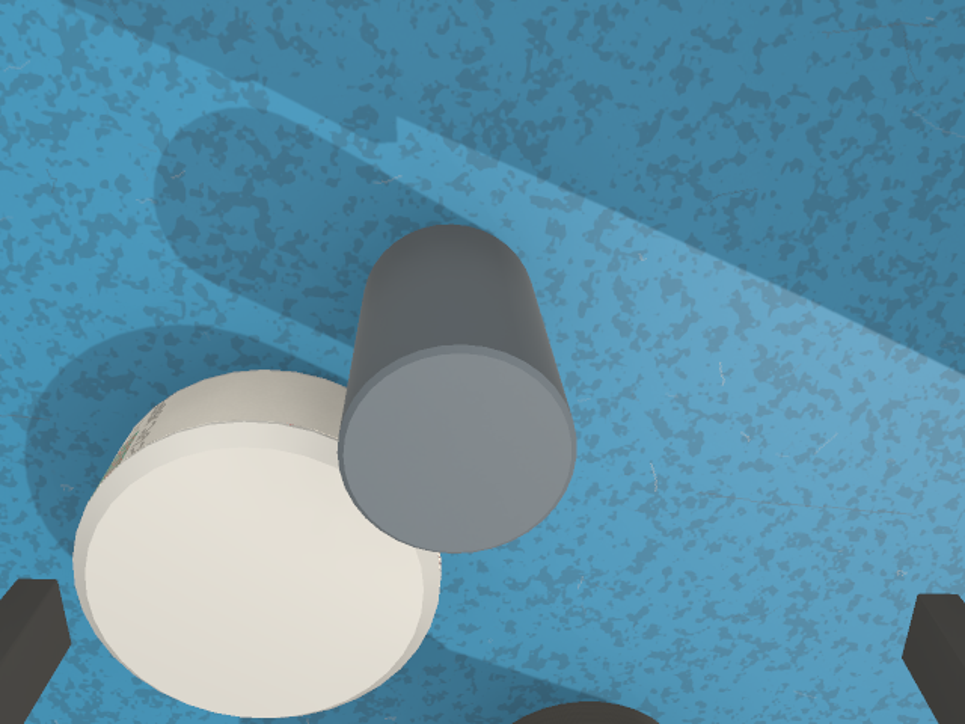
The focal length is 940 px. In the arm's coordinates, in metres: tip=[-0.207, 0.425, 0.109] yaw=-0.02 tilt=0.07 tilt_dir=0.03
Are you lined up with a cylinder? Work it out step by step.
Cylinder: at (454, 397)
Going straight down, the gripper lands at: (471, 451)
Error right in the picture ≈ -0.002 m
Error up in the picture ≈ 0.011 m
Picture right, in the arm's axes = (cos(yaw), sin(yaw)) = (cos(-0.02), sin(-0.02)) = (1.000, -0.020)
Picture up, in the arm's axes = (-sin(yaw), cos(yaw)) = (0.020, 1.000)
Move = error right · picture right + error up · picture up = -0.002 · (1.000, -0.020) + 0.011 · (0.020, 1.000) = (-0.002, 0.011) m
Target = tip + move = (-0.207, 0.425) + (-0.002, 0.011) = (-0.209, 0.436) m
Length of the move = √((-0.002)² + 0.011²) = 0.011 m
Lined up (within 0.02 m)? 0.011 < 0.02, so yes
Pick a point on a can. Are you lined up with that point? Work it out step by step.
Can: at (248, 554)
Going straight down, the gripper lands at: (471, 451)
Error right in the picture ≈ -0.049 m
Error up in the picture ≈ -0.047 m
Picture right, in the arm's axes = (cos(yaw), sin(yaw)) = (cos(-0.02), sin(-0.02)) = (1.000, -0.020)
Picture up, in the arm's axes = (-sin(yaw), cos(yaw)) = (0.020, 1.000)
Move = error right · picture right + error up · picture up = -0.049 · (1.000, -0.020) + (-0.047) · (0.020, 1.000) = (-0.050, -0.046) m
Target = tip + move = (-0.207, 0.425) + (-0.050, -0.046) = (-0.257, 0.379) m
Length of the move = √((-0.050)² + (-0.046)²) = 0.068 m
Lined up (within 0.02 m)? 0.068 ≥ 0.02, so no
